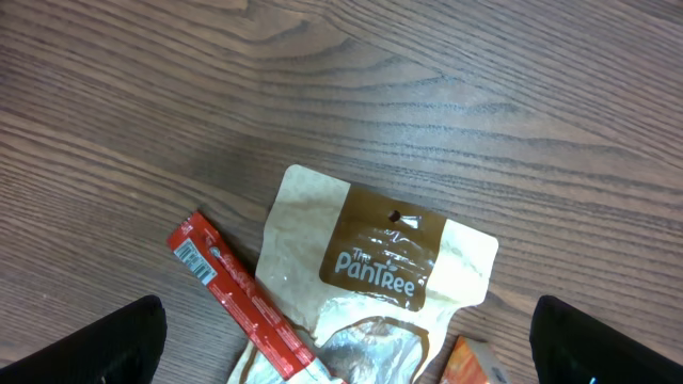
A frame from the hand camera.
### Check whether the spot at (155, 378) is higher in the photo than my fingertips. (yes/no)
No.

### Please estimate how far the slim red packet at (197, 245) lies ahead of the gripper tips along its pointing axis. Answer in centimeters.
12.2cm.

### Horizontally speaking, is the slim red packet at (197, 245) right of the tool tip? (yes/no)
No.

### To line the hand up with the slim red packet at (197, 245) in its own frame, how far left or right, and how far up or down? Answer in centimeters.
Left: 9.7cm / down: 6.2cm.

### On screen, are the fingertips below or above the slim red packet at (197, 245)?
Below.

